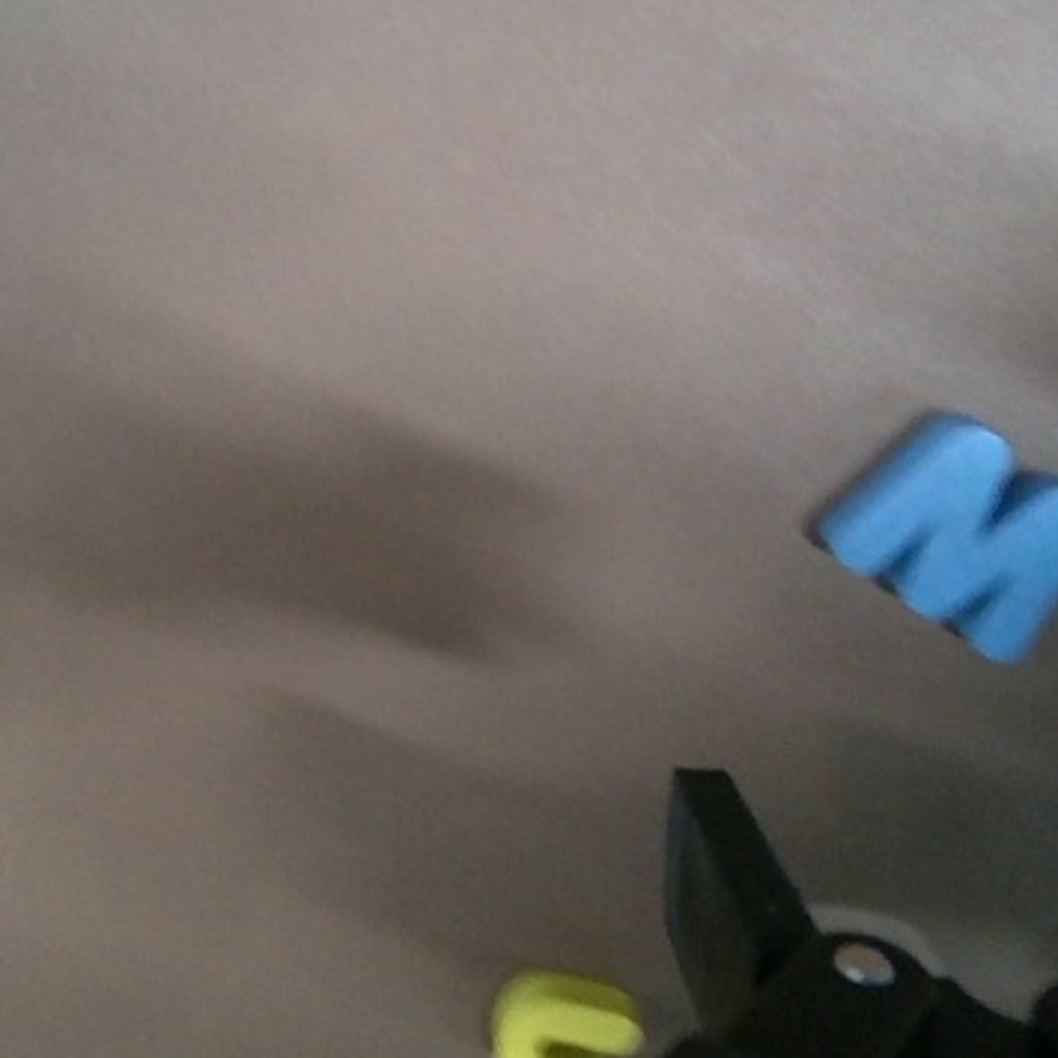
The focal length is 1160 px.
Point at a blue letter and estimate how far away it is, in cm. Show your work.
Pixel: (973, 540)
Edges: (909, 607), (1009, 451)
Span in the image = √((1009 − 909)² + (607 − 451)²) = 185 px
Physical span ≈ 3.0 cm
Depth = focal length × physical span / span in the image = 1160 × 3.0 / 185 = 18.8 cm
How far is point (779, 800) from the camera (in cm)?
21.0
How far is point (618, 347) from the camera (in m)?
0.19
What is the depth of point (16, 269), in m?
0.19
